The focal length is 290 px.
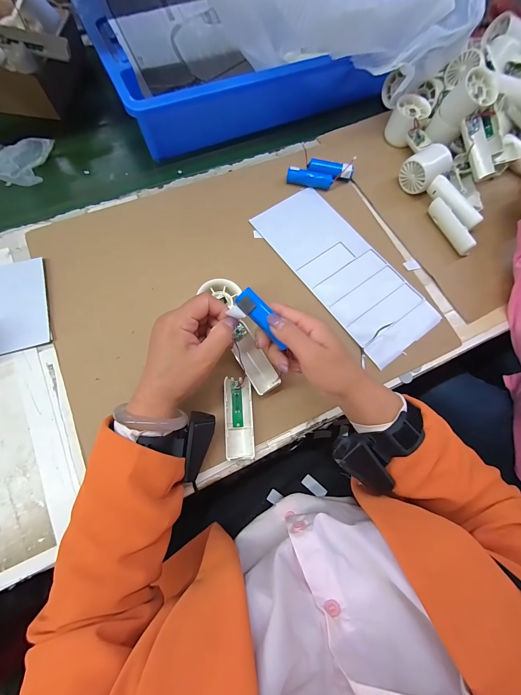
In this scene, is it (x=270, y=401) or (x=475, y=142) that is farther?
(x=475, y=142)

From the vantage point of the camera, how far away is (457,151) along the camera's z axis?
1.612ft

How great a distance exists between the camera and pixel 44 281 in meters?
0.40

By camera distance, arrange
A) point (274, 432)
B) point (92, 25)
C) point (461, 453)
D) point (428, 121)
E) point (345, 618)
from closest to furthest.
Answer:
1. point (345, 618)
2. point (461, 453)
3. point (274, 432)
4. point (92, 25)
5. point (428, 121)

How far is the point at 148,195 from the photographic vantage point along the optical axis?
0.47 meters

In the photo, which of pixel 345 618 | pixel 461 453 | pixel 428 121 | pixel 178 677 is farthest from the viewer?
pixel 428 121

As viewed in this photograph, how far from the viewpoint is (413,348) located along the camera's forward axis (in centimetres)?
40.0

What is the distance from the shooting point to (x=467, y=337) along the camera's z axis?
16.23 inches

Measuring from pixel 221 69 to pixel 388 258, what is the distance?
0.50m

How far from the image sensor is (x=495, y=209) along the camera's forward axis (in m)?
0.47

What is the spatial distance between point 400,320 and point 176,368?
1.034 ft

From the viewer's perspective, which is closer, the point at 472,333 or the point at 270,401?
the point at 270,401

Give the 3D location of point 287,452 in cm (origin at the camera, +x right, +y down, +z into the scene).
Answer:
(4.2, 16.3, 45.1)

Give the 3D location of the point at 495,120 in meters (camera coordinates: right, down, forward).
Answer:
(0.369, -0.355, 0.456)

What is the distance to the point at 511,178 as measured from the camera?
0.48 m

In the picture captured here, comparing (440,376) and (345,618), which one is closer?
(345,618)

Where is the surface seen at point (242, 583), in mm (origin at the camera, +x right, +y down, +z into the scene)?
(-16, 202, 249)

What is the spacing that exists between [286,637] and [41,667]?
19.5 centimetres

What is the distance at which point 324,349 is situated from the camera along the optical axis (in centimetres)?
27.5

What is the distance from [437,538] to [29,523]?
400 mm

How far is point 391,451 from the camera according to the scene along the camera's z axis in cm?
29.6

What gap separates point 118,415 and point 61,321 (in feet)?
0.65

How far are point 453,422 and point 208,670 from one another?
54.4 cm
